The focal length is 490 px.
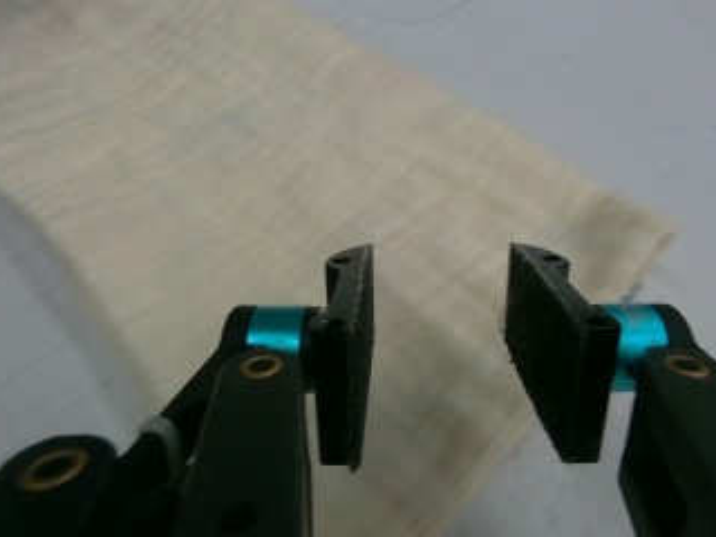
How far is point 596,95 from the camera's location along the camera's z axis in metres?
0.192

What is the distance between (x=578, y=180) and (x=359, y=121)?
0.085m

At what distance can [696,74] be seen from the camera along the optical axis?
19.7 centimetres

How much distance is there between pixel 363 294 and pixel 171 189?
11.3cm

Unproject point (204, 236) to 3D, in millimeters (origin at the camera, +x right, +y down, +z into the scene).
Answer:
(-50, -11, 162)

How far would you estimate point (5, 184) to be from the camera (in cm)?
18.1

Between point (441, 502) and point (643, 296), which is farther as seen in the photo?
point (643, 296)

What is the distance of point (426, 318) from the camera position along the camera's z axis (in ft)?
0.466

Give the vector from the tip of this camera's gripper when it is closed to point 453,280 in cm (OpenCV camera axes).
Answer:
(1.3, -0.5, 3.7)

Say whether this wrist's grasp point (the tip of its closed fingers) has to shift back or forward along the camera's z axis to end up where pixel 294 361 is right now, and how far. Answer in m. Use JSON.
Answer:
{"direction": "back", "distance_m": 0.040}

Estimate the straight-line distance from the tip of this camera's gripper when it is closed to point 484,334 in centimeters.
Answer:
3.5

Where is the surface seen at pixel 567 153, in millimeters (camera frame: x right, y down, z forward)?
(78, -43, 175)

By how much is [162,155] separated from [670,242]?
180 mm

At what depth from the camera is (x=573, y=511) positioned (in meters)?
0.112

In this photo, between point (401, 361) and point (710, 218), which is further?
point (710, 218)

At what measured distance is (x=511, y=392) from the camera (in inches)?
5.05

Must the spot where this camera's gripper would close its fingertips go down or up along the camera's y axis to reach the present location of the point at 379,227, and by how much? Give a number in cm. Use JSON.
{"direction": "up", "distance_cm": 2.2}

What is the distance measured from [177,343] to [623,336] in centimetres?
11.6

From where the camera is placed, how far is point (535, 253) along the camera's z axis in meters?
0.095

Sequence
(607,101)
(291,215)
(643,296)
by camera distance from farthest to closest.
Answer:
1. (607,101)
2. (291,215)
3. (643,296)

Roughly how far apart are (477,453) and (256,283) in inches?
3.17

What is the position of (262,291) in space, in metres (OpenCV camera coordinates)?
(-0.028, 0.007, 0.149)

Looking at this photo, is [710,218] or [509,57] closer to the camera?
[710,218]

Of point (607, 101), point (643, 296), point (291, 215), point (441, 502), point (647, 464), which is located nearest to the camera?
point (647, 464)

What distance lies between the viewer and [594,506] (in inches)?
4.43

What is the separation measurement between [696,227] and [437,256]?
0.089 m

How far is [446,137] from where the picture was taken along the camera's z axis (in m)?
0.183
